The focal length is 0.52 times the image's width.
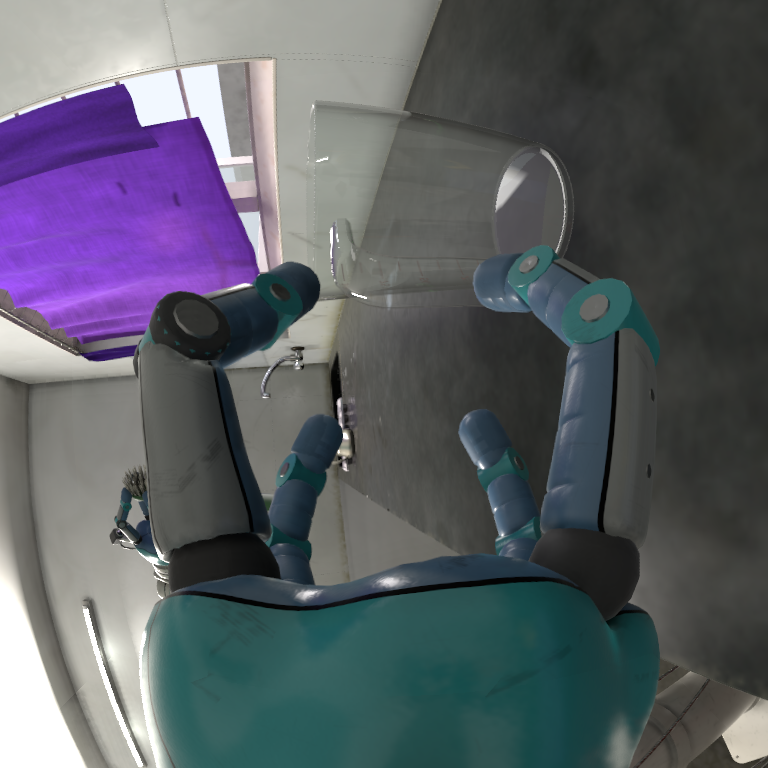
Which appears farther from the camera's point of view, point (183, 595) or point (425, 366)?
point (425, 366)

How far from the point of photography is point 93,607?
1541 mm

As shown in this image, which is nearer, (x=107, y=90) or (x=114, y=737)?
(x=107, y=90)

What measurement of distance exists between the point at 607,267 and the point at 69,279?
124.2cm

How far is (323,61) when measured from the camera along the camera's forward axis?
0.383m

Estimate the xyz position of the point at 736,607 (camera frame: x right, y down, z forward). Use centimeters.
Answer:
(14.3, 9.1, 9.8)

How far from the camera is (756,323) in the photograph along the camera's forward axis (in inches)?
3.88

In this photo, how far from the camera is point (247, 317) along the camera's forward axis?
7.5 centimetres

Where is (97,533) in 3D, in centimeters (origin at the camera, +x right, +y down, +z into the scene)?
(-153.4, 80.0, 163.8)

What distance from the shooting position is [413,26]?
1.110ft

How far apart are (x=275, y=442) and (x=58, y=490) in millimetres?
1324

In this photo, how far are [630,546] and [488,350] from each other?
0.292m

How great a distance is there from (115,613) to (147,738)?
2.988 ft

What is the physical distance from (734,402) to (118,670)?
2.695 metres

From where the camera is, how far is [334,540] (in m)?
1.892

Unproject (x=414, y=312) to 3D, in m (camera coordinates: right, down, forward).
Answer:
(0.040, -0.095, 0.521)

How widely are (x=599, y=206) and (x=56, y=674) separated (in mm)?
2879

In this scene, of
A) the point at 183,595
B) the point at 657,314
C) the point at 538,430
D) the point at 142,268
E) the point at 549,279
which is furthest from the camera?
the point at 142,268

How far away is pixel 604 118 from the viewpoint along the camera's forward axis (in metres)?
0.154

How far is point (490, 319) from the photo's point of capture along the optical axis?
315 millimetres

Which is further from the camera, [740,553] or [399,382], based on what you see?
[399,382]

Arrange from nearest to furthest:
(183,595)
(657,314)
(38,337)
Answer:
1. (183,595)
2. (657,314)
3. (38,337)

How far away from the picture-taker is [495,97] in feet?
0.827
